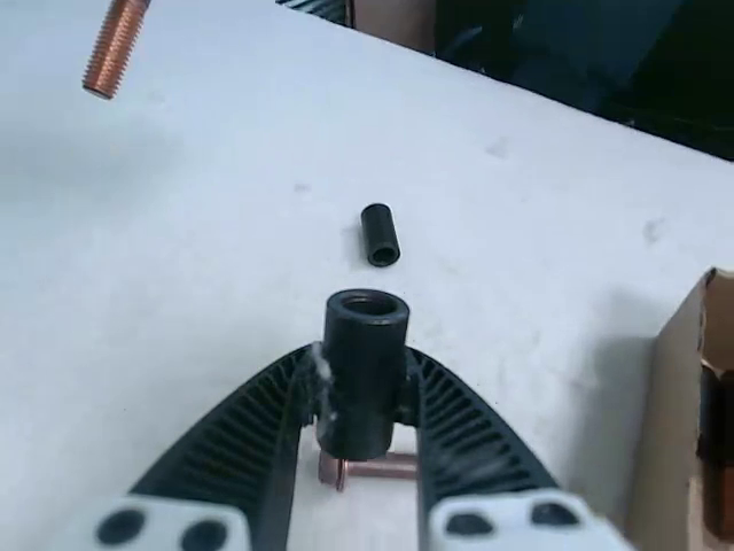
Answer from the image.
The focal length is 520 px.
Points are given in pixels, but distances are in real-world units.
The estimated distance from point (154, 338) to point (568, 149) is 30.1cm.
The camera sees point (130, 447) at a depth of 20.2cm.
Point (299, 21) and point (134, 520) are 47.3cm apart.
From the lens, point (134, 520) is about 7.4cm away.
